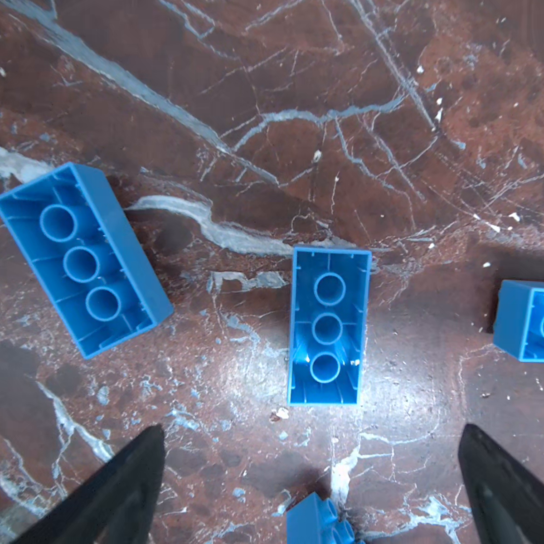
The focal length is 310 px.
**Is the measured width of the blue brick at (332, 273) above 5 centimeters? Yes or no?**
no

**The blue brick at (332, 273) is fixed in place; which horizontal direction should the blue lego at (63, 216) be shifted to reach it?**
right

